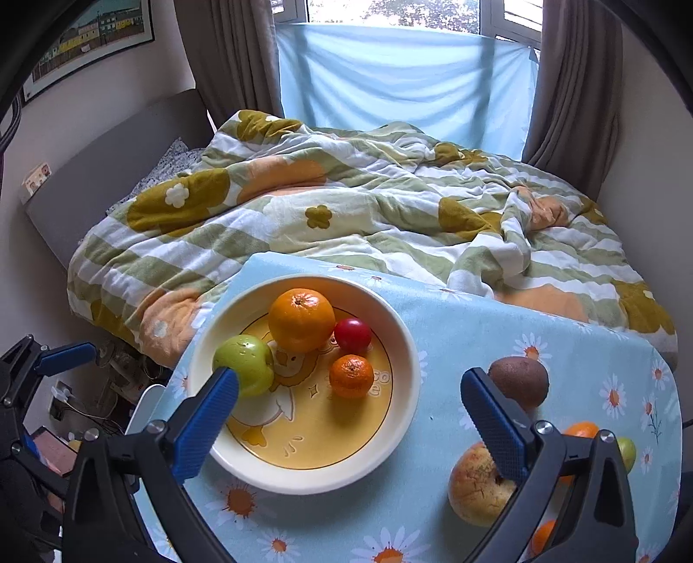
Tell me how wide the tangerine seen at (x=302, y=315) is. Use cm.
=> Maybe 5.8 centimetres.
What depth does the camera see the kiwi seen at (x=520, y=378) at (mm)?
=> 186 millimetres, roughly.
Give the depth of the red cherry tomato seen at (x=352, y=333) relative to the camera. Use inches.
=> 9.0 inches, roughly.
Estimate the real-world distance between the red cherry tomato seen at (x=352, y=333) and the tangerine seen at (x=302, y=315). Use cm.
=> I get 4.6 centimetres.
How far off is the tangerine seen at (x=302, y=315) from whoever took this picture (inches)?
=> Roughly 8.4 inches.
